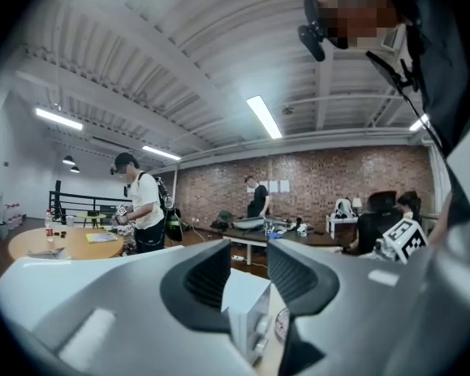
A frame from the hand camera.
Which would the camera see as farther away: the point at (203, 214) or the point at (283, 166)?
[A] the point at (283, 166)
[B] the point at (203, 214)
[B] the point at (203, 214)
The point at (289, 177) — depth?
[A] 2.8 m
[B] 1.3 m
[A] 2.8 m
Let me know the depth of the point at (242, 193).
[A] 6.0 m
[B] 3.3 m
[B] 3.3 m
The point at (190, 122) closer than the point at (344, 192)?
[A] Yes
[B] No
[B] No
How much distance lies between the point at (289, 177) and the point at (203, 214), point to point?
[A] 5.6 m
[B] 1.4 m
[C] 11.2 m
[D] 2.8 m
[D] 2.8 m
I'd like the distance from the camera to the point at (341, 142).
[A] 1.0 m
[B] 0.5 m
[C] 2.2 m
[C] 2.2 m
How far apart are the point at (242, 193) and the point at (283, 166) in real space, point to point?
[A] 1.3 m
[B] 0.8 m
[A] 1.3 m
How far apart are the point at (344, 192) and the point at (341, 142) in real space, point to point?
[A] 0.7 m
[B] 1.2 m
[B] 1.2 m
